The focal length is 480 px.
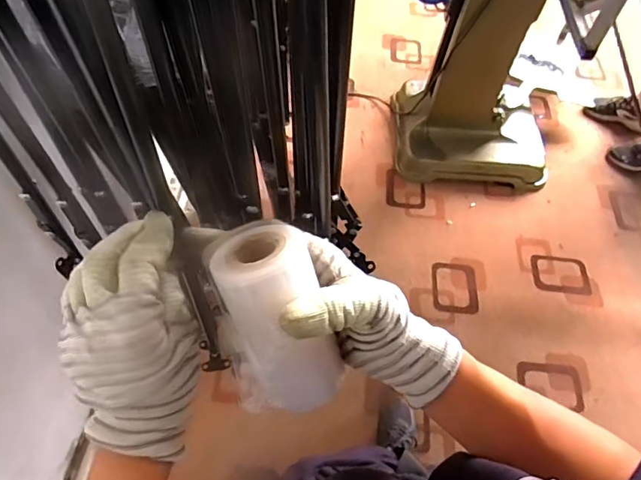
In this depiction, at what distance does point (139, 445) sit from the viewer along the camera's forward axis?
0.857 ft

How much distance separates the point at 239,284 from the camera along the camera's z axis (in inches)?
9.64

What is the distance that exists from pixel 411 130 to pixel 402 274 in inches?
21.40

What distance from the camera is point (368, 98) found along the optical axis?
74.82 inches

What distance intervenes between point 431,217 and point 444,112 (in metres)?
0.359

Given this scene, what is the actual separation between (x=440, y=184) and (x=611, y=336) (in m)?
0.709

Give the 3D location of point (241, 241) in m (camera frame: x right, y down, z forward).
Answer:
(-0.044, 0.001, 0.266)

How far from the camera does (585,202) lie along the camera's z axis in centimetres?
168.7

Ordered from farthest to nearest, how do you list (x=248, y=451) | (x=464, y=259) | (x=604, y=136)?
(x=604, y=136) → (x=464, y=259) → (x=248, y=451)

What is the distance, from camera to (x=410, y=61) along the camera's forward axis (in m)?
2.044

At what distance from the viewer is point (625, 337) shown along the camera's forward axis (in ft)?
4.612

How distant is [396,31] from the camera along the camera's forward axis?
2156mm

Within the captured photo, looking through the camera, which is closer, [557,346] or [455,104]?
[557,346]

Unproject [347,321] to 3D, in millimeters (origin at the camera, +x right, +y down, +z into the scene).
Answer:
(14, 42, 243)

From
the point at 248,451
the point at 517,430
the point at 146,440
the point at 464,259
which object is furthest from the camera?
the point at 464,259

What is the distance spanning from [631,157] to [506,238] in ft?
2.078

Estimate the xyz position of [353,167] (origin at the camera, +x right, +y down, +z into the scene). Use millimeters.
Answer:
(122, -264, 1750)

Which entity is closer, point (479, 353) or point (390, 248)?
point (479, 353)

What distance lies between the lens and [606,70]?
6.971ft

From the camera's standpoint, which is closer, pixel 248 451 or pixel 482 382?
pixel 482 382

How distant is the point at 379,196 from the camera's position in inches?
66.13

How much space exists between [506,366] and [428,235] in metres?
0.465

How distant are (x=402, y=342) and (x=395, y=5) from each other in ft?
7.491
